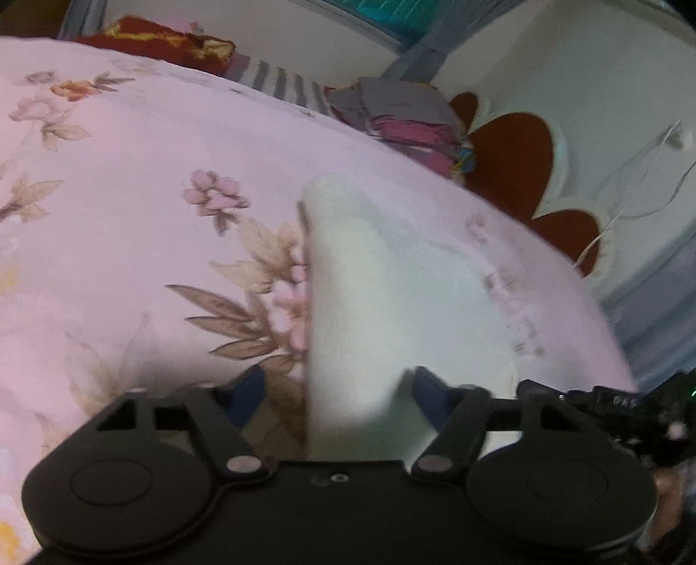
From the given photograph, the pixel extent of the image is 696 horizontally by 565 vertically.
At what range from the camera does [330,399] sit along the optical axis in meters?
0.157

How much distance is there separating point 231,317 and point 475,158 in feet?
5.178

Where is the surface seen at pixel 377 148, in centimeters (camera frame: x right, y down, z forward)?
(5.0, -21.3, 43.0)

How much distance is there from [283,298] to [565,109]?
160.8 cm

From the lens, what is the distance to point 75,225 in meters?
0.133

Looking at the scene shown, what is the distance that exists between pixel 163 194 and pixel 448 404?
20.2 cm

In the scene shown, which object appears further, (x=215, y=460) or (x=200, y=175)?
(x=200, y=175)

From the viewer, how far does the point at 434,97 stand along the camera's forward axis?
1329 millimetres

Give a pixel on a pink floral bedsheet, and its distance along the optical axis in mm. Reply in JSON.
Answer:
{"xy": [130, 183], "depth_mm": 170}

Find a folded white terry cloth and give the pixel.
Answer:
(373, 296)

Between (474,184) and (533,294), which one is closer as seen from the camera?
(533,294)

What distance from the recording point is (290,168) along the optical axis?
0.912ft

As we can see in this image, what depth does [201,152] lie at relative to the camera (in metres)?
0.225

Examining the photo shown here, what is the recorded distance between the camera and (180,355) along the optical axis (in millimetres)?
137

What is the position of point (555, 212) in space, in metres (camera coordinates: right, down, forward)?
(0.820, -0.327, 1.023)

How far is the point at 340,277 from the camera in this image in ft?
0.630

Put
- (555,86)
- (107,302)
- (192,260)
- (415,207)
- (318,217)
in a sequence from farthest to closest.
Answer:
(555,86) → (415,207) → (318,217) → (192,260) → (107,302)

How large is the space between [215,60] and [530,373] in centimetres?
115.7

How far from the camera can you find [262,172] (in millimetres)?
253
